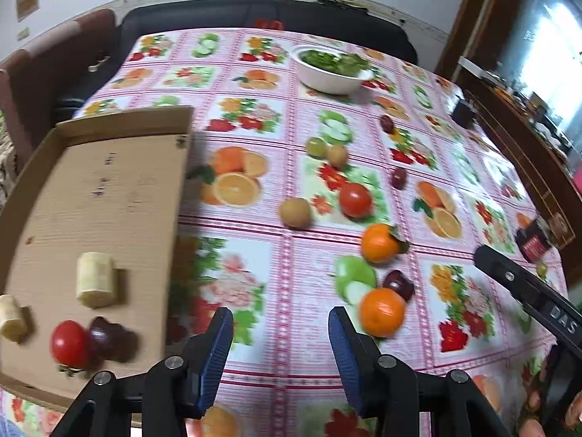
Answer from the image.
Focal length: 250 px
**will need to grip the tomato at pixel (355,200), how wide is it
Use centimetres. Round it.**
About 3 centimetres

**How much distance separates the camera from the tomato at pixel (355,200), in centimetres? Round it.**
About 22 centimetres

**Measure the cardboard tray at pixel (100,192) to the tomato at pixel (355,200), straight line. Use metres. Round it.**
About 0.25 metres

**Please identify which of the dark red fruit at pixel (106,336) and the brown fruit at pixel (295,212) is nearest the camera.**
The dark red fruit

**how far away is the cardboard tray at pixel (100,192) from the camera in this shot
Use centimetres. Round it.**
About 20 centimetres

